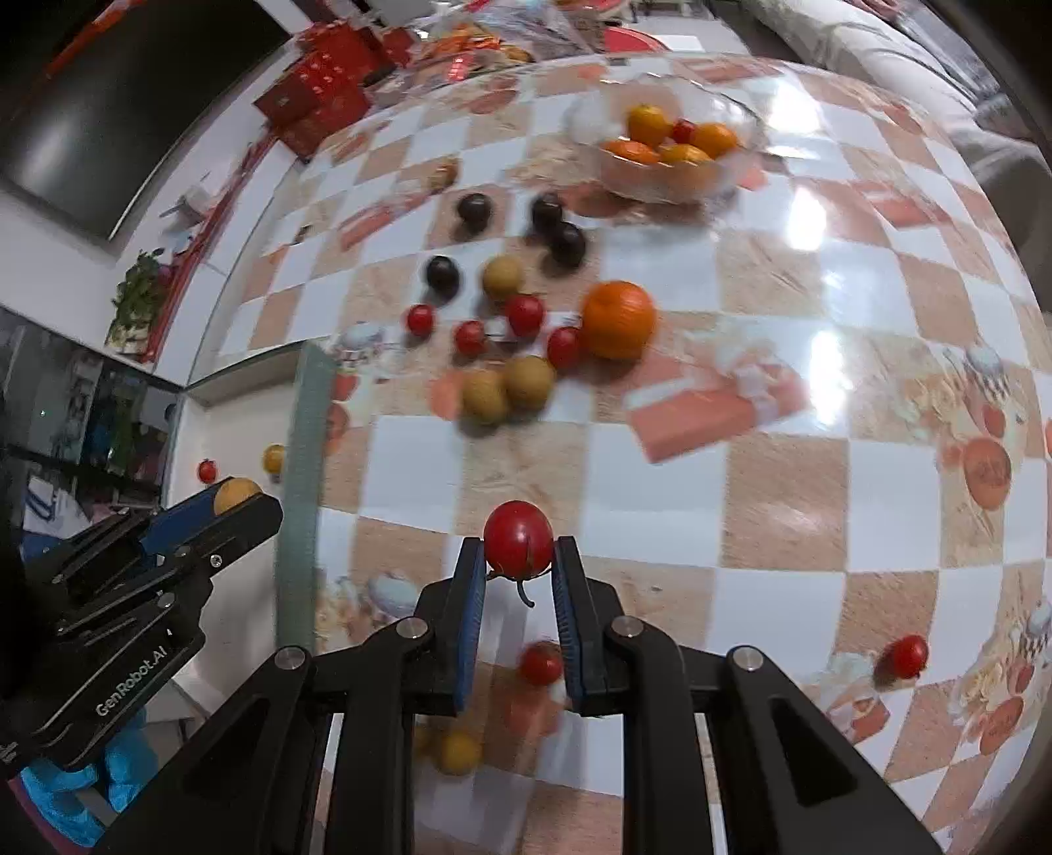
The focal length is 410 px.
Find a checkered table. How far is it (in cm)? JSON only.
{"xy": [789, 500], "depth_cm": 15.3}
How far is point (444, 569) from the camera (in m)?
0.203
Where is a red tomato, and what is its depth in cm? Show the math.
Position in the image: (518, 540)
Edge pixels: (503, 577), (535, 505)
Size in the image = √((535 - 503)² + (577 - 505)²) = 79 px
Physical size ≈ 2.3 cm
Distance from the camera = focal length · physical size / size in the image = 410 · 2.3 / 79 = 11.9 cm
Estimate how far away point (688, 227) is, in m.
0.201
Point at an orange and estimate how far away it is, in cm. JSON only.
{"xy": [619, 319], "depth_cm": 17.0}
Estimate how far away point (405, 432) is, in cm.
23.2
